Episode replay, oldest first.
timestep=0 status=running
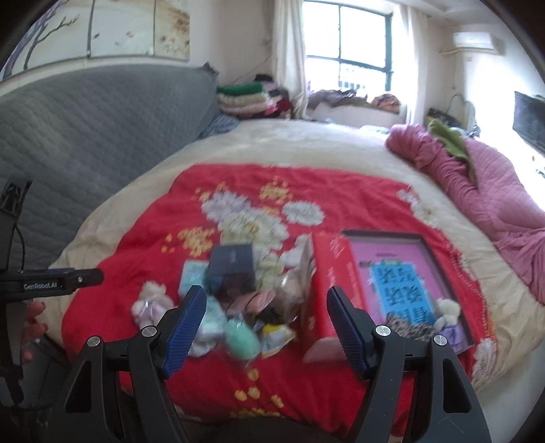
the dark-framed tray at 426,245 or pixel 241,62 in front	The dark-framed tray at 426,245.
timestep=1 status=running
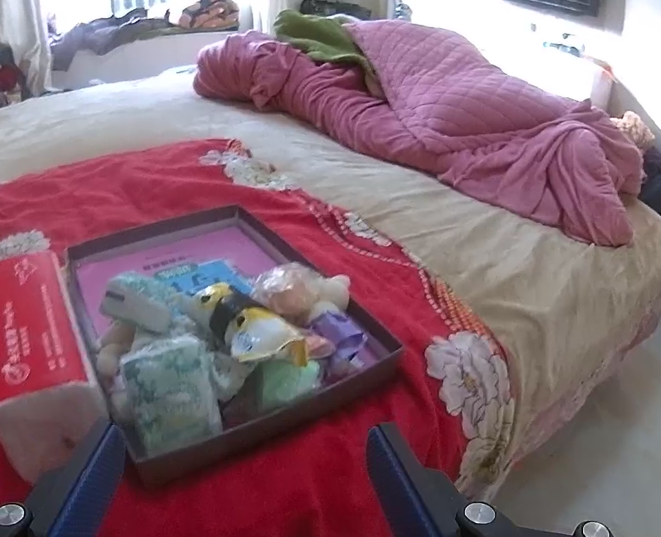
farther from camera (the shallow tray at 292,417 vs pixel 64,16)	Pixel 64,16.
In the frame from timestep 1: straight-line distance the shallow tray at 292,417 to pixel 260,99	39.7 inches.
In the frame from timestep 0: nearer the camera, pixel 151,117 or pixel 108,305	Pixel 108,305.
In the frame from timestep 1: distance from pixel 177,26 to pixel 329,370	124.3 inches.
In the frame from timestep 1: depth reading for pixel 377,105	38.5 inches.
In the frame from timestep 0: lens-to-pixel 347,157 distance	35.7 inches.
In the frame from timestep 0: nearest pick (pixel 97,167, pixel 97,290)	Pixel 97,290.
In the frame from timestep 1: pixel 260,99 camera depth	43.4 inches.
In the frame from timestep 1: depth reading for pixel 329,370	12.6 inches.
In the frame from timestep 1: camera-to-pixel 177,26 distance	103.6 inches.
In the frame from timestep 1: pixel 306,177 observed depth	28.8 inches.
